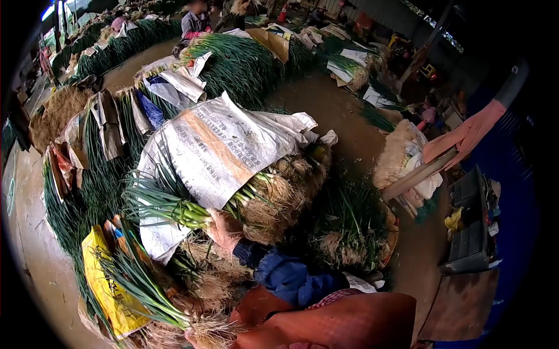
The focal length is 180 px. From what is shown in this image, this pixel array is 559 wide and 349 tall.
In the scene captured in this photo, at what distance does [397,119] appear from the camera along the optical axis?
90.38 inches

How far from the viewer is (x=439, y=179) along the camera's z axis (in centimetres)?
119.0

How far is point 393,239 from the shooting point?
1.411 m

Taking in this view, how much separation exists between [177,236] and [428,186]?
2016 millimetres

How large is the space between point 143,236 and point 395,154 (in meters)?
2.057

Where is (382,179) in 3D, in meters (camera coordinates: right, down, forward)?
(1.117, 0.160, 1.606)

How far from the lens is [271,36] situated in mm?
1895

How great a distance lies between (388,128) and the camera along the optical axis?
2.263 metres

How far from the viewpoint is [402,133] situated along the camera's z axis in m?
1.820

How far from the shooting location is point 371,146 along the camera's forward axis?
1.957 m

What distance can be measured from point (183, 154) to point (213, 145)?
0.436 ft

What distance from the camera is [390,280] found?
113.9 cm

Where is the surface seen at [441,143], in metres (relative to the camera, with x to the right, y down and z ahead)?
(1.302, -0.163, 0.929)

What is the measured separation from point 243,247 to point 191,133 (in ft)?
1.790

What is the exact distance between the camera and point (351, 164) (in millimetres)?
1764

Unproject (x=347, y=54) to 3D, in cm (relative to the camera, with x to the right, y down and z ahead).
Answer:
(126.0, -193.2, 250.7)

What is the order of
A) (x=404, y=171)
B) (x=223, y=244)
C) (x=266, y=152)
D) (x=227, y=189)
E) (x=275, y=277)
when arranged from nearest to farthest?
(x=275, y=277) → (x=223, y=244) → (x=227, y=189) → (x=266, y=152) → (x=404, y=171)

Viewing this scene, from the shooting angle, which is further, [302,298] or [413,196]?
[413,196]

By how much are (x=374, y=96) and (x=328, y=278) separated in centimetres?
305.8

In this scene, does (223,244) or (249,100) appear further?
(249,100)

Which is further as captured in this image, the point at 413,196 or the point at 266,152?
the point at 413,196

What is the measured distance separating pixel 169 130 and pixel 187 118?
0.106 metres

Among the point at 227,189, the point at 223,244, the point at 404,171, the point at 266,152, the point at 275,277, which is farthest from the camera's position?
the point at 404,171
